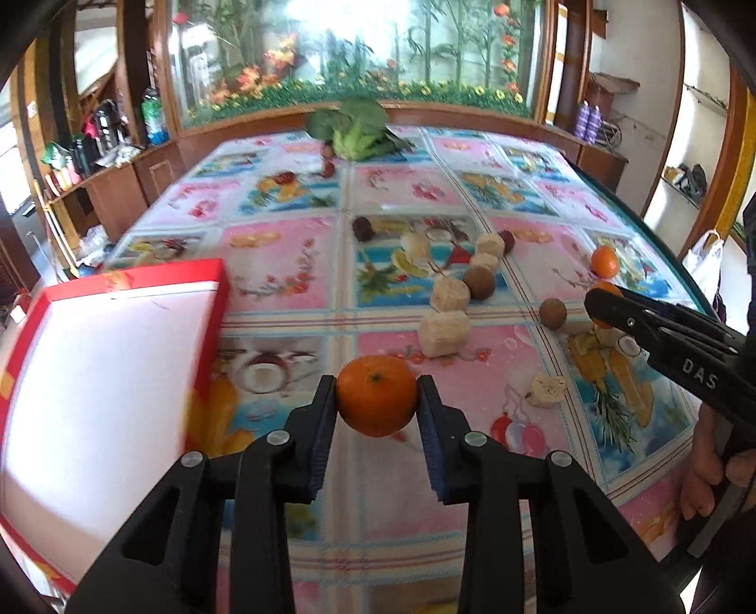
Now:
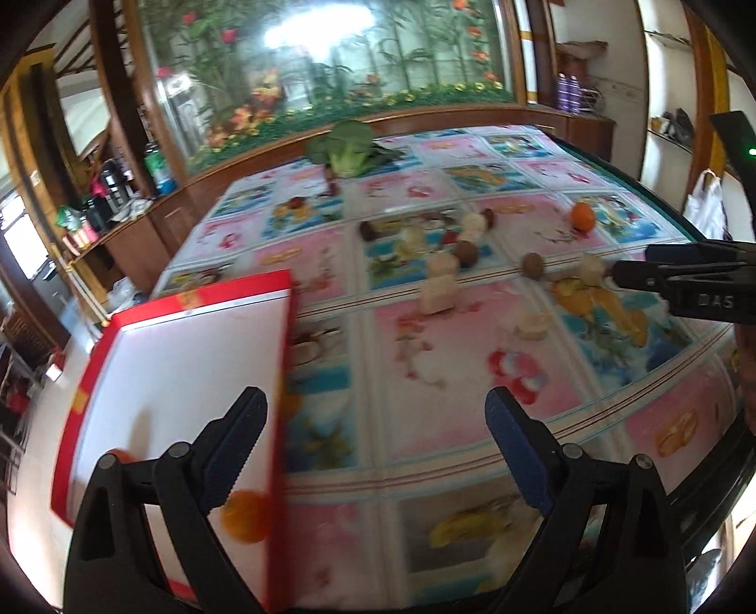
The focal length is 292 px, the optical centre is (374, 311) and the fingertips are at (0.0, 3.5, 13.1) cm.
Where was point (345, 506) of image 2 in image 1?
[306, 584]
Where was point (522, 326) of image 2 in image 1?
[536, 391]
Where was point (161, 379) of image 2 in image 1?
[80, 375]
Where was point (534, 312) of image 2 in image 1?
[548, 374]
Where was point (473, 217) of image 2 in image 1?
[493, 239]
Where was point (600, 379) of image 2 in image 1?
[603, 463]
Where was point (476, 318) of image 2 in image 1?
[483, 370]
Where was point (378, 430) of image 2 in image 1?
[351, 501]
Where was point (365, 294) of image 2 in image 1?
[351, 311]
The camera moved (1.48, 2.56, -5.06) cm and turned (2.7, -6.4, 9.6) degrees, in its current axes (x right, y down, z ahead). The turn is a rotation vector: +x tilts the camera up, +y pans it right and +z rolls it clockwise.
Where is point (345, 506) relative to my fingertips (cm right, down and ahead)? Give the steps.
Same point in image 1: (306, 584)
Lens distortion: too large to triangulate
Estimated depth ≈ 13.3 cm
Right of the camera ≈ -1.6 cm
Down from the camera ≈ 10.7 cm
Offset = (right, down, depth) − fingertips = (-1.6, 10.7, 13.3) − (0.0, 3.5, 13.1) = (-1.6, 7.2, 0.2) cm
Would the fingertips close on that exact spot? no
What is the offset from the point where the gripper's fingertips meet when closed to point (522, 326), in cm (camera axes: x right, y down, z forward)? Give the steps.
Same point in image 1: (536, 391)
Lens distortion: too large to triangulate
Estimated depth ≈ 18.6 cm
Right of the camera ≈ 10.4 cm
Down from the camera ≈ 1.1 cm
Offset = (right, down, depth) − fingertips = (10.4, 1.1, 18.6) − (0.0, 3.5, 13.1) = (10.4, -2.4, 5.5) cm
Would the fingertips close on that exact spot? no
